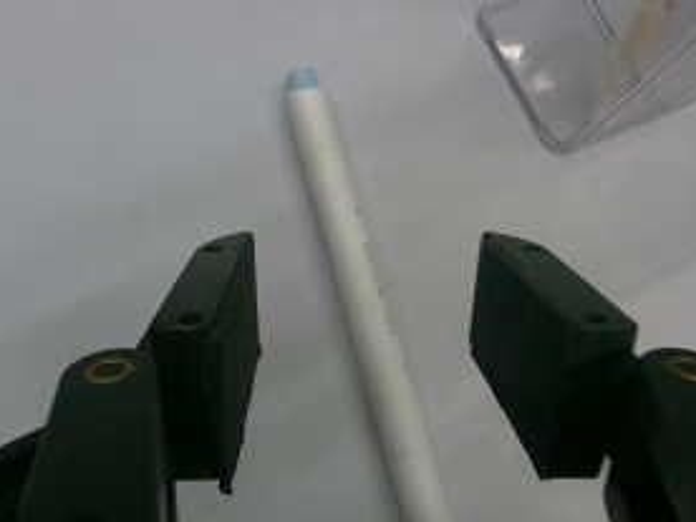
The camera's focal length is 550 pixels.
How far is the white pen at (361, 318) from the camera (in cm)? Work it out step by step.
Actual size ≈ 1.2 cm
Opposite edges: (348, 322), (386, 311)
Apparent size = √((386 − 348)² + (322 − 311)²) = 40 px
Distance from the camera = focal length × actual size ÷ apparent size = 550 × 1.2 ÷ 40 = 16.5 cm
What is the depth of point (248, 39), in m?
0.182
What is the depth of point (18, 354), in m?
0.157
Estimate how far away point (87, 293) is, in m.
0.162
